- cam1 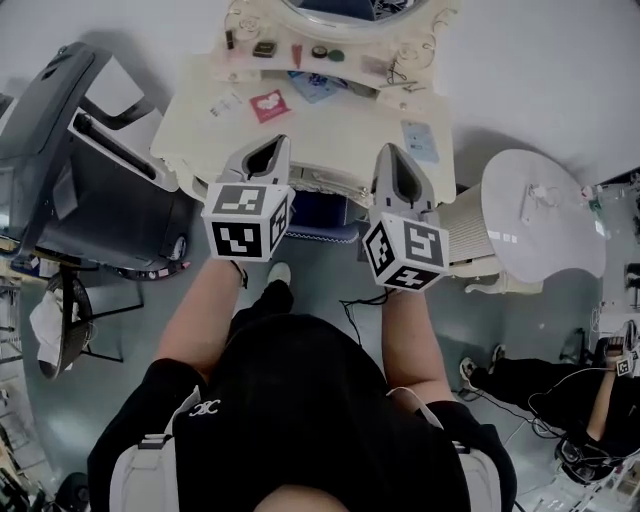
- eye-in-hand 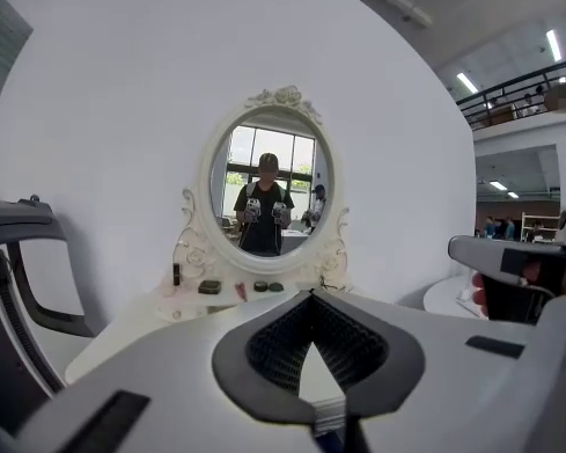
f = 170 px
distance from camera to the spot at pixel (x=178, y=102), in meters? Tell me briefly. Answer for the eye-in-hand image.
Measured from the camera, the spot at pixel (x=178, y=102) is 0.508 m away.
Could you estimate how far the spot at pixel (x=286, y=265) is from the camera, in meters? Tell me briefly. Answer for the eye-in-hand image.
The spot at pixel (x=286, y=265) lies at roughly 0.652 m from the camera.
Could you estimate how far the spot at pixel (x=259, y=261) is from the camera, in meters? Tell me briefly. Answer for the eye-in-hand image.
The spot at pixel (x=259, y=261) has a depth from the camera of 0.637 m.
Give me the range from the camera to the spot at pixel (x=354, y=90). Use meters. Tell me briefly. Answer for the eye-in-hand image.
In camera coordinates, the spot at pixel (x=354, y=90) has a depth of 0.621 m.
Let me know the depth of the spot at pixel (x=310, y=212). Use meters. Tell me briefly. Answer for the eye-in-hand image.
The estimated depth of the spot at pixel (x=310, y=212) from the camera is 0.668 m.
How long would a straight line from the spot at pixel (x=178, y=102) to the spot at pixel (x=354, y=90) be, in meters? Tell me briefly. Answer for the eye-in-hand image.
distance from the spot at pixel (x=178, y=102) to the spot at pixel (x=354, y=90) is roughly 0.745 m
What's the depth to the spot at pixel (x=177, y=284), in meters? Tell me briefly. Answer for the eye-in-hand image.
The camera is separated from the spot at pixel (x=177, y=284) by 0.548 m.
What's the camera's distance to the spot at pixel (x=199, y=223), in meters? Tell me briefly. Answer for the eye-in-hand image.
The distance from the camera to the spot at pixel (x=199, y=223) is 0.583 m.
